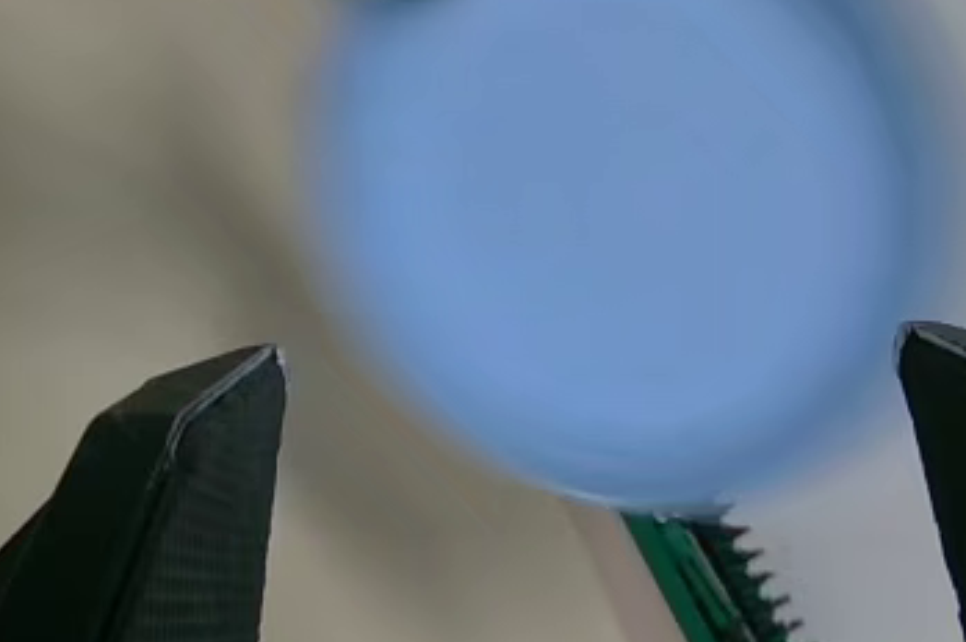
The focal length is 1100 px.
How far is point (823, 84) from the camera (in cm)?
30.0
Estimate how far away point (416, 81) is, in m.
0.31
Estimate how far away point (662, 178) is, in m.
0.31
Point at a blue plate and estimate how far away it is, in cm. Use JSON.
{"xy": [629, 203], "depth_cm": 30.8}
